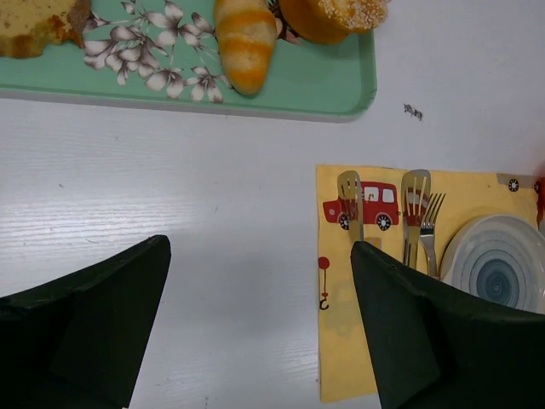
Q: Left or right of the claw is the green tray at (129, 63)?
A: left
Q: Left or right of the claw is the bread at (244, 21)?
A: left
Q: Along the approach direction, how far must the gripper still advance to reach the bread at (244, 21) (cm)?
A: 25.8
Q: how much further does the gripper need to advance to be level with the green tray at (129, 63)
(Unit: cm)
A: 22.6
